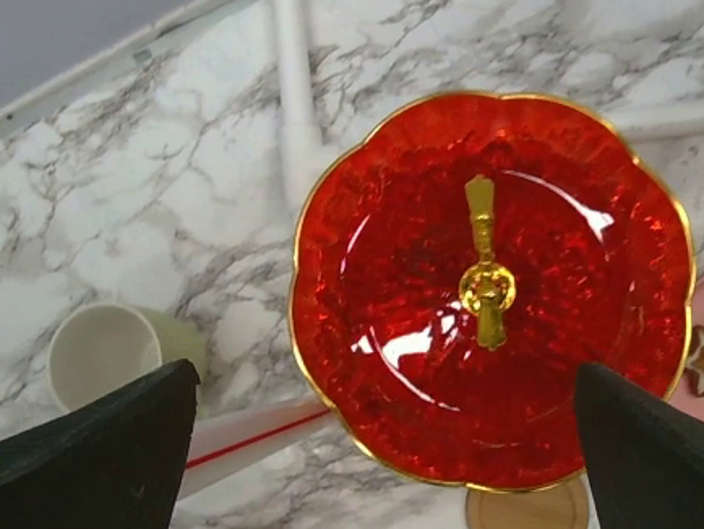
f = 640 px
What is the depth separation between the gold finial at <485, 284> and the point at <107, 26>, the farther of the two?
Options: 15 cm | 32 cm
32 cm
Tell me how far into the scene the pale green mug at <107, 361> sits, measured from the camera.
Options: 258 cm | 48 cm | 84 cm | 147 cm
48 cm
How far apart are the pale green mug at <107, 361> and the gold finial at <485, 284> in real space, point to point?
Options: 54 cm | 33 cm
33 cm
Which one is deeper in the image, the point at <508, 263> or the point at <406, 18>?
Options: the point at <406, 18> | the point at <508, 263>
the point at <406, 18>
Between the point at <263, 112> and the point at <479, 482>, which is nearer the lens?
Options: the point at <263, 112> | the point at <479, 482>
the point at <479, 482>
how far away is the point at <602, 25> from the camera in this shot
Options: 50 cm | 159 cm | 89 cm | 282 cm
50 cm
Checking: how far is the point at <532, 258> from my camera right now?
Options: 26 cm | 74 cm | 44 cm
26 cm
